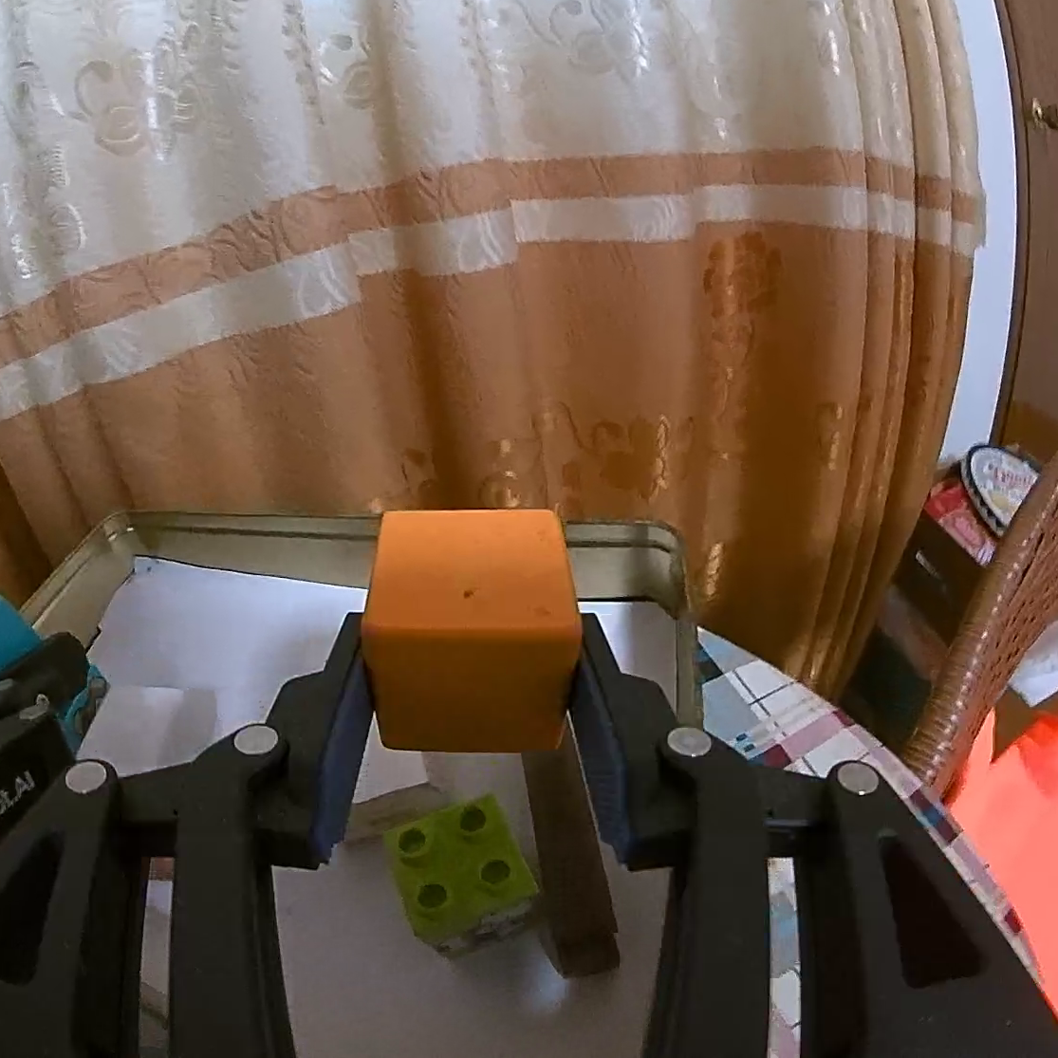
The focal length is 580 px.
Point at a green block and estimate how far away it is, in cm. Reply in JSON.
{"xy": [468, 888], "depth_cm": 11.3}
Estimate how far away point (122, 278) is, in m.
0.278
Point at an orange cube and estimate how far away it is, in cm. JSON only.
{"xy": [473, 622], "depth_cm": 9.9}
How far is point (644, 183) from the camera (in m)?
0.374
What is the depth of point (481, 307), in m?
0.348
